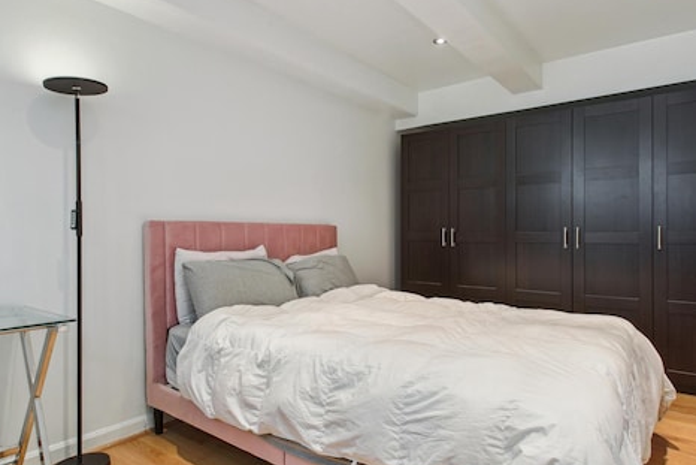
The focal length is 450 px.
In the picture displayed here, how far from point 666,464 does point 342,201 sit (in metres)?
2.97

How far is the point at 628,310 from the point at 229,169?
311cm

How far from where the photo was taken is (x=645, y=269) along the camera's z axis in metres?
3.27

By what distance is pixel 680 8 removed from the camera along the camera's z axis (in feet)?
9.76

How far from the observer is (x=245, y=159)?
3.33 metres

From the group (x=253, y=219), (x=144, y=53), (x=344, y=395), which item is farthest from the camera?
(x=253, y=219)

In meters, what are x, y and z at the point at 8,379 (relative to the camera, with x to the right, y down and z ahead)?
(-1.60, 0.69, 2.18)

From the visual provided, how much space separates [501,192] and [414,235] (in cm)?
97

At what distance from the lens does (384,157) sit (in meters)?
4.76

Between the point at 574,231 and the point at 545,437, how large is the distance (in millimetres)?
2668

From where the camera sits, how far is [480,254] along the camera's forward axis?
405cm

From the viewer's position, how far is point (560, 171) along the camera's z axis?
143 inches

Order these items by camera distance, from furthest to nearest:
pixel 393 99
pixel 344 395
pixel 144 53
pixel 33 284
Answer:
pixel 393 99, pixel 144 53, pixel 33 284, pixel 344 395

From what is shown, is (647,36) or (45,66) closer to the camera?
(45,66)

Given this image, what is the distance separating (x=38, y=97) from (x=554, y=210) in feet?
11.6

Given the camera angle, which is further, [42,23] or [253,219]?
[253,219]

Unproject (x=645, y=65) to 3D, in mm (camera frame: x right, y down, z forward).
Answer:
(2348, -1318, 3494)

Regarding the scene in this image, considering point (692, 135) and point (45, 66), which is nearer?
point (45, 66)

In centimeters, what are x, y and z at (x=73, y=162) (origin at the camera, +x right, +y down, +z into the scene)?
(-144, -37, 242)

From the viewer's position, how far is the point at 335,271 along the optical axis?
11.0ft

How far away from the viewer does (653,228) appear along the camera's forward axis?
10.6ft

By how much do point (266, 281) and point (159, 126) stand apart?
3.80ft

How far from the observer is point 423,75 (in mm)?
4273
